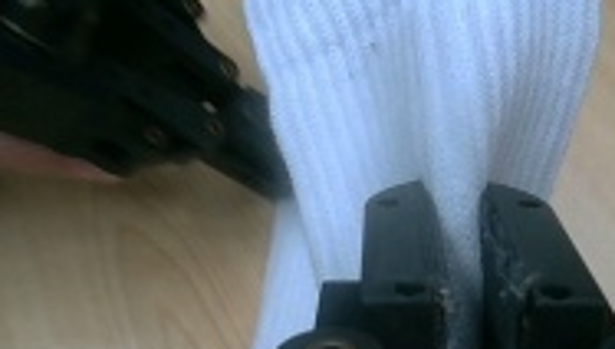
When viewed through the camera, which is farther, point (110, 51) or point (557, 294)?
point (110, 51)

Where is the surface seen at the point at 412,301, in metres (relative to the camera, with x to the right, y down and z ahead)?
(0.011, 0.014, 0.076)

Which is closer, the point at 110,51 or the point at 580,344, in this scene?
the point at 580,344

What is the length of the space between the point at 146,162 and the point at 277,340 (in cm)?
7.1

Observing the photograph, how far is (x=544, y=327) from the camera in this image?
0.240ft

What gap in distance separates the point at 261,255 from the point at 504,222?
6.89 inches

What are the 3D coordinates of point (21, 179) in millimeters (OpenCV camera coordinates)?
(-111, 2, 292)

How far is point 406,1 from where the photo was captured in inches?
4.42

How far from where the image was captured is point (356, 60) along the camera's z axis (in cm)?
12.2

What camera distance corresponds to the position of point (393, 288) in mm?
79

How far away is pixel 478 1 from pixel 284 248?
163 millimetres

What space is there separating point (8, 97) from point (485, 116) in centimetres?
14.6

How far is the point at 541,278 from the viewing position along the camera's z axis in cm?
7.7

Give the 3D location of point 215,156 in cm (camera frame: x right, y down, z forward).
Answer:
(-2.9, -0.6, 23.9)

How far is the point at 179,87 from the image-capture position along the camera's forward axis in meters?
0.237

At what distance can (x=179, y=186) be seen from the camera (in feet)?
0.920

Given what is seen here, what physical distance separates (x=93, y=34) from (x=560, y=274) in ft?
0.567

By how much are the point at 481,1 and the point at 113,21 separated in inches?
5.75

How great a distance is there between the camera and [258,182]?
0.253 metres

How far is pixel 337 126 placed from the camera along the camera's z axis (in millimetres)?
127
